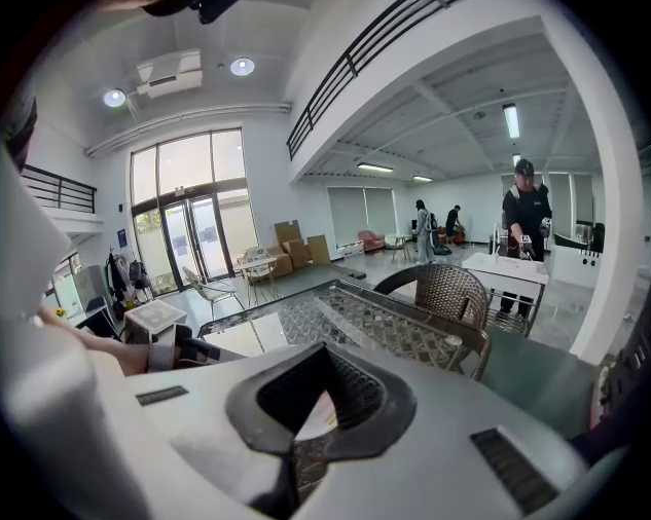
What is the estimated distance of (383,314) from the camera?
0.394 meters

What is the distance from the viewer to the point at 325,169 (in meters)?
3.794

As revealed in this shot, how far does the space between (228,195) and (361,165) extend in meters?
3.285

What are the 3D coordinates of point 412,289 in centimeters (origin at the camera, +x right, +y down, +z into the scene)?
(137.3, 45.2, 222.5)

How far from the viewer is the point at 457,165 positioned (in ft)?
10.848

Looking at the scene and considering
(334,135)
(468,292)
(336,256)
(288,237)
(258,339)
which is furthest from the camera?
(336,256)

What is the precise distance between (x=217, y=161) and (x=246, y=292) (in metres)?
3.425

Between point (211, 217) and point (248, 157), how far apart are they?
1746 mm

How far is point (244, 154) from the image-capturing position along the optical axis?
3.246 metres

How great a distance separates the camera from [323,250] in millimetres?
4435

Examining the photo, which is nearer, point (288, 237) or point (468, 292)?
point (468, 292)

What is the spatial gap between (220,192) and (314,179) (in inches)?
98.71

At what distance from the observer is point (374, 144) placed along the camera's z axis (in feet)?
8.659

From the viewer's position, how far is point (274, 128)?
3400 mm

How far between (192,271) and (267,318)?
4.283 metres

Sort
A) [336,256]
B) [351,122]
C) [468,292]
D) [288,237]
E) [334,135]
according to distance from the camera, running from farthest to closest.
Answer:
[336,256] > [288,237] > [334,135] > [351,122] > [468,292]

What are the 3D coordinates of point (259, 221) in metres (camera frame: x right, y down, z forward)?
(-1.644, -0.972, 3.696)

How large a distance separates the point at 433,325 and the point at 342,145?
10.588ft

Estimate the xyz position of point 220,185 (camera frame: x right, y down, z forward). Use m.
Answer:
(-2.625, -1.891, 3.311)

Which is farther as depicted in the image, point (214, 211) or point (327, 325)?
point (214, 211)

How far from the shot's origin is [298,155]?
9.785ft

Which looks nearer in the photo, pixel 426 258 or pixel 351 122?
pixel 351 122

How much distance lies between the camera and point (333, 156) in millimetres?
3092
